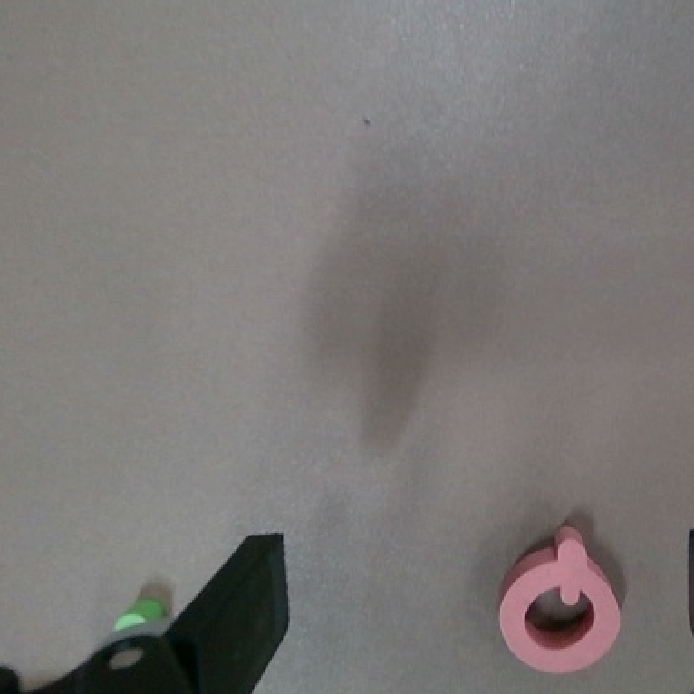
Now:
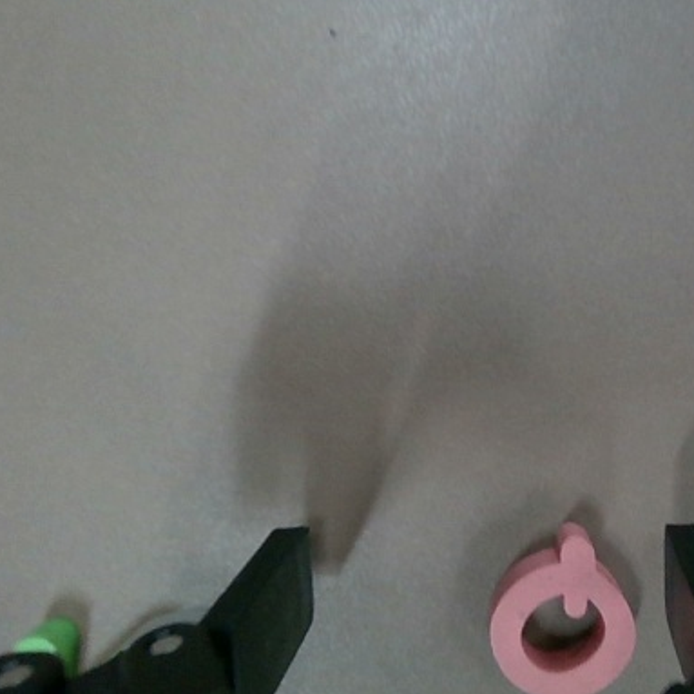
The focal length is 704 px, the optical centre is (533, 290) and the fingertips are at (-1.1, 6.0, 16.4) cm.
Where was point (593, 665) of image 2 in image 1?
[585, 644]
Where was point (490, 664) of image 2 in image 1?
[499, 641]
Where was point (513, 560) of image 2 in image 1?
[518, 557]
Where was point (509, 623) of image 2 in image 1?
[515, 609]
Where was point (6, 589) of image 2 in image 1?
[107, 575]
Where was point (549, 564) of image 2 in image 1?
[548, 561]
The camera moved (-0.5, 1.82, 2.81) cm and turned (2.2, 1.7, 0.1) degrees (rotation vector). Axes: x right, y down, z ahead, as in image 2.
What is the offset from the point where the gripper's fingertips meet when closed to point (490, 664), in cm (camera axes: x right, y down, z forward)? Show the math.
Match in image 1: (499, 641)
Lens distortion: small
Without the rotation = (499, 641) rotated by (-2.2, -1.7, -0.1) degrees = (478, 676)
Disparity in x = 478 − 490 = -12 px
Pixels from centre = 478 − 533 = -55 px
Depth = (focal length × move right − pixels from centre × move ahead) ÷ disparity = (704 × (-0.5) − (-55) × 2.81) ÷ (-12) = (-352 − (-154.55)) ÷ (-12) = -197.45 ÷ (-12) = 16.5 cm
Right of the camera = (x − centre x) × depth ÷ focal length = (490 − 533) × 16.5 ÷ 704 = -1.0 cm
Down from the camera = (y − centre y) × depth ÷ focal length = (664 − 290) × 16.5 ÷ 704 = 8.8 cm
Offset = (right, down, depth) − fingertips = (-1.0, 8.8, 16.5) − (-1.1, 6.0, 16.4) = (0.1, 2.8, 0.1) cm
Would closing now pinch that exact spot? no
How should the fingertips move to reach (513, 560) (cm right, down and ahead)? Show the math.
Match in image 1: (518, 557)
Lens distortion: small
Without the rotation = (518, 557) rotated by (-2.2, -1.7, -0.1) degrees = (497, 589)
Disparity in y = 589 − 560 = 29 px
Pixels from centre = 589 − 290 = 299 px
Depth = (focal length × move down − pixels from centre × move ahead) ÷ disparity = (704 × 1.82 − 299 × 2.81) ÷ 29 = (1281.28 − 840.19) ÷ 29 = 441.09 ÷ 29 = 15.2 cm
Right of the camera = (x − centre x) × depth ÷ focal length = (513 − 533) × 15.2 ÷ 704 = -0.4 cm
Down from the camera = (y − centre y) × depth ÷ focal length = (560 − 290) × 15.2 ÷ 704 = 5.8 cm
Offset = (right, down, depth) − fingertips = (-0.4, 5.8, 15.2) − (-1.1, 6.0, 16.4) = (0.7, -0.2, -1.2) cm
Would closing now pinch that exact spot? yes
